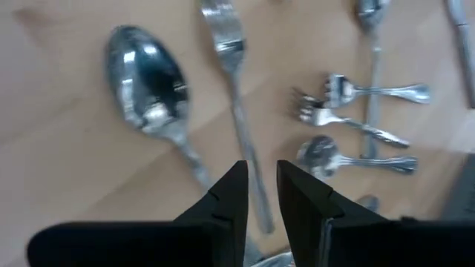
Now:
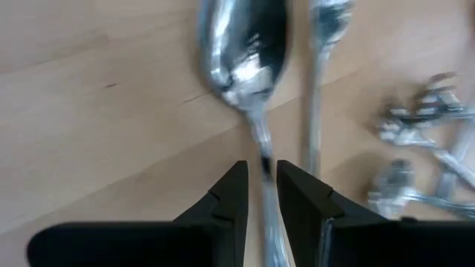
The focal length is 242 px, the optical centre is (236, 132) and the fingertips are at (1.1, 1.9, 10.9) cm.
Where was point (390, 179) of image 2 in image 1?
[316, 153]
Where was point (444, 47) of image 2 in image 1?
[338, 42]
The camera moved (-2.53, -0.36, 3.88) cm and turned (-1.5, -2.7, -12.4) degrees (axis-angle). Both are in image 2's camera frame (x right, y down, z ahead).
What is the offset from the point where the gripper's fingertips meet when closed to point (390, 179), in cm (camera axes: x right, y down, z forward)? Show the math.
Same point in image 1: (316, 153)
Lens distortion: small
Without the rotation = (316, 153) rotated by (1.5, 2.7, 12.4) degrees = (323, 165)
Disparity in x = 323 - 390 = -67 px
Pixels from centre = 323 - 236 = 87 px
Depth = (focal length * move right - pixels from centre * move ahead) / disparity = (242 * (-2.53) - 87 * 3.88) / (-67) = (-612.26 - 337.56) / (-67) = -949.82 / (-67) = 14.2 cm
Right of the camera = (x - centre x) * depth / focal length = (390 - 236) * 14.2 / 242 = 9.0 cm
Down from the camera = (y - centre y) * depth / focal length = (179 - 132) * 14.2 / 242 = 2.8 cm
From the fingertips = (right, down, depth) - fingertips = (9.0, 2.8, 14.2) - (1.1, 1.9, 10.9) = (7.9, 0.9, 3.3) cm
Between the fingers? no
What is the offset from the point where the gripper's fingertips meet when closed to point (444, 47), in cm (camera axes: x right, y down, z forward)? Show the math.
Same point in image 1: (338, 42)
Lens distortion: small
Without the rotation = (338, 42) rotated by (1.5, 2.7, 12.4) degrees = (371, 59)
Disparity in x = 371 - 444 = -73 px
Pixels from centre = 371 - 236 = 135 px
Depth = (focal length * move right - pixels from centre * move ahead) / disparity = (242 * (-2.53) - 135 * 3.88) / (-73) = (-612.26 - 523.8) / (-73) = -1136.06 / (-73) = 15.6 cm
Right of the camera ~ 13.5 cm
Down from the camera ~ -5.6 cm
From the fingertips = (right, down, depth) - fingertips = (13.5, -5.6, 15.6) - (1.1, 1.9, 10.9) = (12.4, -7.5, 4.7) cm
Between the fingers? no
